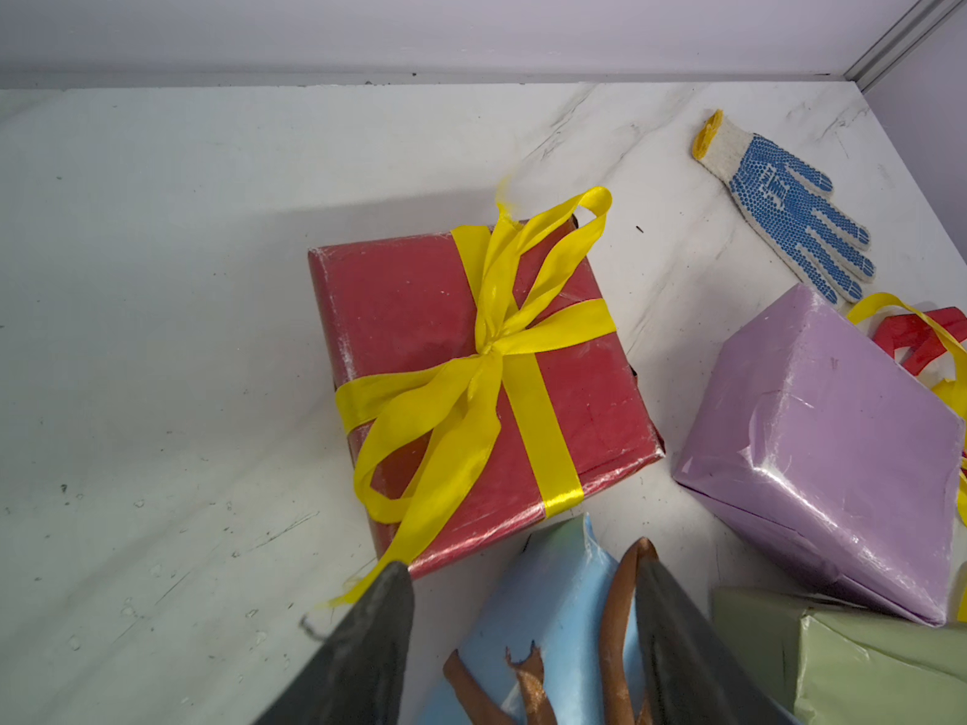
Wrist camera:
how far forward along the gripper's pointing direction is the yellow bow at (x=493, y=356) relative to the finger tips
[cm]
9.7 cm
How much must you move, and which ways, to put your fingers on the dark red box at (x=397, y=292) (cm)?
left by 6.0 cm / up by 2.6 cm / forward by 11.4 cm
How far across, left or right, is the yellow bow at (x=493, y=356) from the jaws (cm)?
left by 1.6 cm
